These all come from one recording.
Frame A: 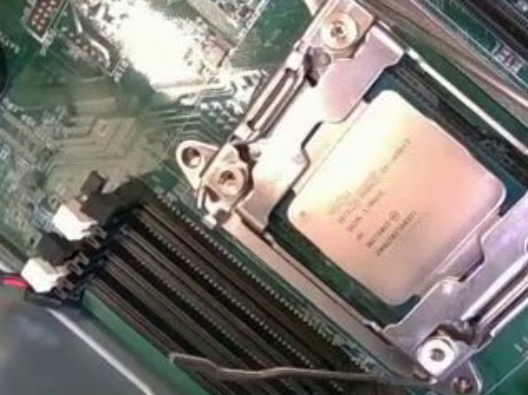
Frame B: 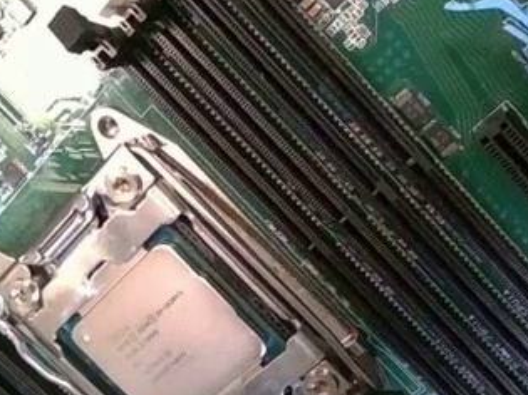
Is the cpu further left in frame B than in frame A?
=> yes
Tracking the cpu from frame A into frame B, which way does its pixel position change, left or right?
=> left
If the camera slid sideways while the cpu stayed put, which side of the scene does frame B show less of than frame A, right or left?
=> left
